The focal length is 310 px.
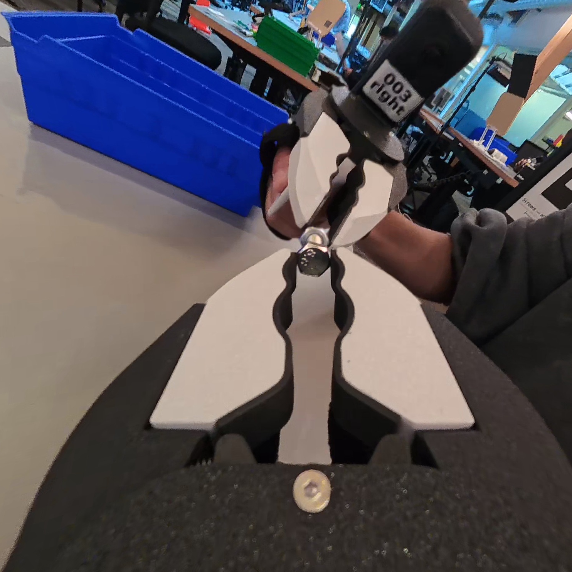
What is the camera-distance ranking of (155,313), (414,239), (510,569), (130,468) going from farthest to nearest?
(414,239), (155,313), (130,468), (510,569)

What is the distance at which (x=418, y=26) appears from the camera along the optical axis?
0.176 metres

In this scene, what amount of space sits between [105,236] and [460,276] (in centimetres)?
40.2

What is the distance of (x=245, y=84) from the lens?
301.5 cm

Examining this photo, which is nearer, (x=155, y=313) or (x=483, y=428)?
(x=483, y=428)

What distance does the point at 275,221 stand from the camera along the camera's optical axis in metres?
0.262

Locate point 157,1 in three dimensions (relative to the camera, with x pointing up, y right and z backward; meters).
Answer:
(1.498, -0.664, -1.648)

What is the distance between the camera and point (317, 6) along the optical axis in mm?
2071

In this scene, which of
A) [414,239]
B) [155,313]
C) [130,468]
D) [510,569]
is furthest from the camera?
[414,239]

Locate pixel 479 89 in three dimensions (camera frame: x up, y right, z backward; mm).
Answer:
(1957, 1922, -2817)

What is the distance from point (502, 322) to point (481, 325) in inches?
0.91

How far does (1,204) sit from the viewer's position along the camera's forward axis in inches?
11.59

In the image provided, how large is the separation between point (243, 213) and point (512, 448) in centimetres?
41.2

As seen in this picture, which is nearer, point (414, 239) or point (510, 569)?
point (510, 569)

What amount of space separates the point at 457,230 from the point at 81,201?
431 millimetres

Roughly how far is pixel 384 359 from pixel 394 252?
327mm

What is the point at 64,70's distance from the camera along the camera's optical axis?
1.092 feet

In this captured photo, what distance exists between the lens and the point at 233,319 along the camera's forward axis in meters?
0.091

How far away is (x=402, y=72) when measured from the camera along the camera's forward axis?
20.3 cm

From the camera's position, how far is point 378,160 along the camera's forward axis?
0.212 m

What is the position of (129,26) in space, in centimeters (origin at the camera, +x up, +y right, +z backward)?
(143.3, -84.5, -174.3)

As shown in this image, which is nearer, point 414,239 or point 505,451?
point 505,451

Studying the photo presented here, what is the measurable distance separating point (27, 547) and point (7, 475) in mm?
179
